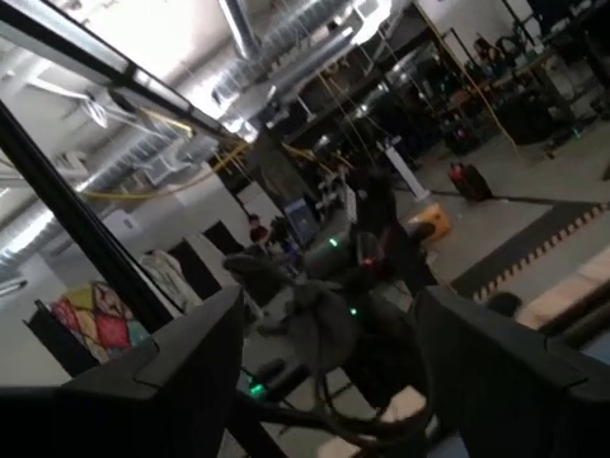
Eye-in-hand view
> Which sits in front relative to the camera, the surface at (318,78) or the surface at (4,51)?
the surface at (4,51)
> What's the distance from my viewpoint to the surface at (115,288) in cm?
62 cm
> Determine whether the surface at (526,188) or the surface at (245,437) is closer to the camera.
the surface at (245,437)
